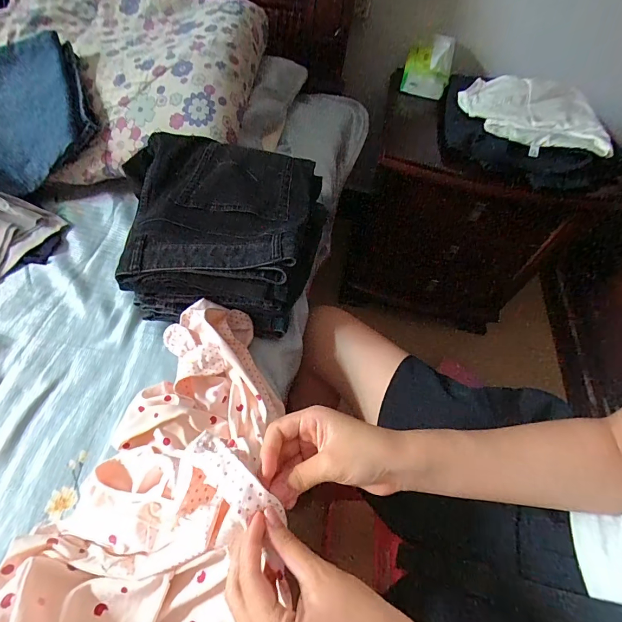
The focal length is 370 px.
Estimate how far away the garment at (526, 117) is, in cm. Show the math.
Edges: (459, 108), (603, 126)
Real span ~ 31.1 cm
Span in the image = sqrt((603 - 459)**2 + (126 - 108)**2) = 145 px
Distance from the camera = focal length * real span / span in the image = 370 * 31.1 / 145 = 79.4 cm
